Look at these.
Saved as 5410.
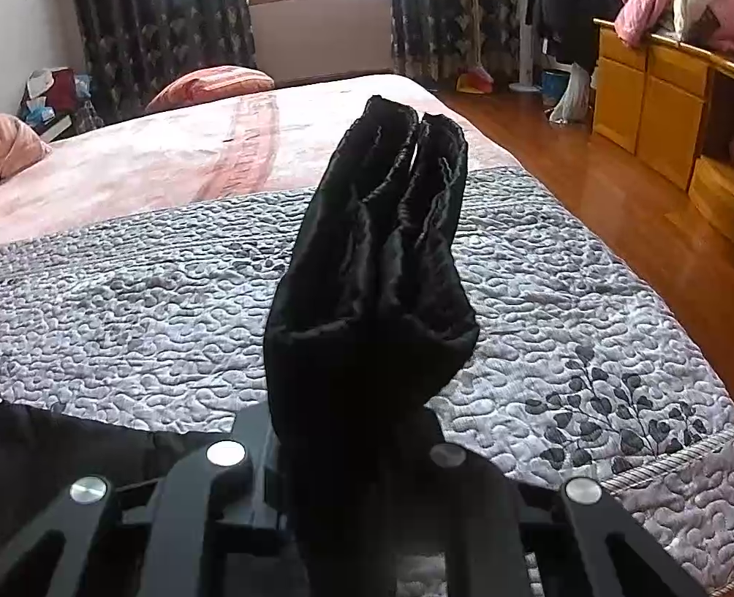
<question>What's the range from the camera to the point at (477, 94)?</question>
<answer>It's roughly 3.03 meters from the lens.</answer>
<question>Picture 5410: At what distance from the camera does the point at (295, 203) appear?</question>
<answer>Approximately 0.76 meters.</answer>
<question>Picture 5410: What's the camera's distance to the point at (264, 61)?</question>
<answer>Close to 2.84 meters.</answer>
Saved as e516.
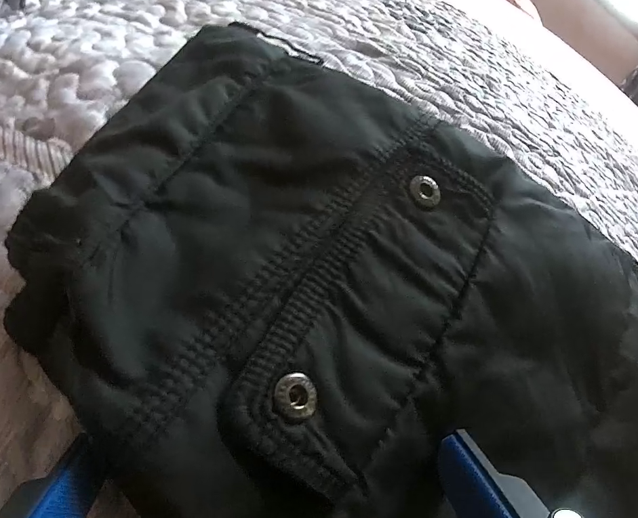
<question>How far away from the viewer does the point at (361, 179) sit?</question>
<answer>Approximately 0.13 meters.</answer>
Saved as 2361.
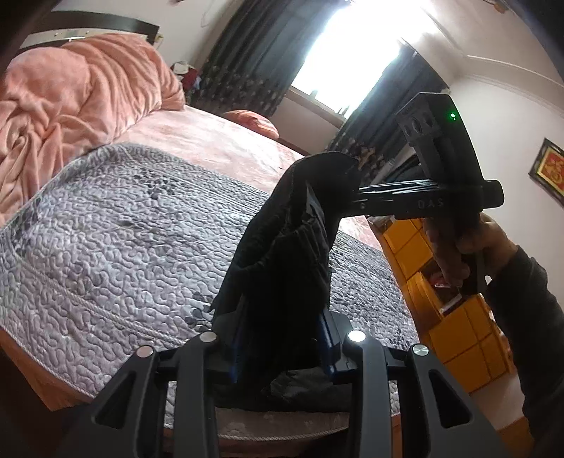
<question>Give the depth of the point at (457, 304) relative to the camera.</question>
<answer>About 1.39 meters.</answer>
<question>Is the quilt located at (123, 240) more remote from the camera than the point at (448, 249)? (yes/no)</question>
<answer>yes</answer>
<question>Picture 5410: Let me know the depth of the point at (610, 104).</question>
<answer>Around 1.90 meters.</answer>
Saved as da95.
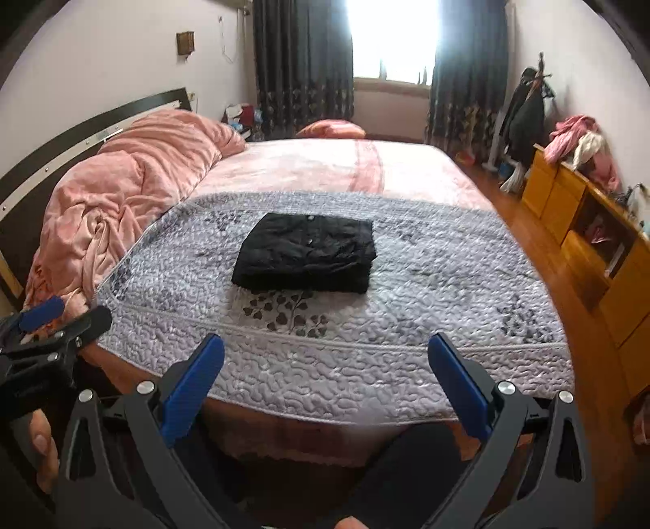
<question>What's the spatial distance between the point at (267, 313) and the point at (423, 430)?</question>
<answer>Roughly 0.40 meters in a straight line.</answer>
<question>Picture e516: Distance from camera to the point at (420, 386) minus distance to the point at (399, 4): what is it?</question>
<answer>Roughly -0.30 meters.</answer>
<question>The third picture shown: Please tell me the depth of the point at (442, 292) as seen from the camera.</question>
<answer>The camera is 1.66 meters from the point at (442, 292).</answer>
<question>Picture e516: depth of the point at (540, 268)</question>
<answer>I'd say 0.14 meters.</answer>
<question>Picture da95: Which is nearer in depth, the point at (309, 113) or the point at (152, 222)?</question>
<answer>The point at (152, 222) is closer.</answer>
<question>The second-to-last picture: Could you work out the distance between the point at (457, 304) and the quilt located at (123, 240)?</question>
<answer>Around 2.25 meters.</answer>
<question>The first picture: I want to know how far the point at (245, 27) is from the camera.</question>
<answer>I'd estimate 2.59 meters.</answer>
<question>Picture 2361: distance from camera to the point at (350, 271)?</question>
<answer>Approximately 0.76 meters.</answer>
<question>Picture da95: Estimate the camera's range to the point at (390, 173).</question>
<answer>About 1.12 meters from the camera.</answer>
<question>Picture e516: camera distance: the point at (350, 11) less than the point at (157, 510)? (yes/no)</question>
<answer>no</answer>
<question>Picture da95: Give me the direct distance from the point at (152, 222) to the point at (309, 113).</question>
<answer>My estimate is 2.87 meters.</answer>
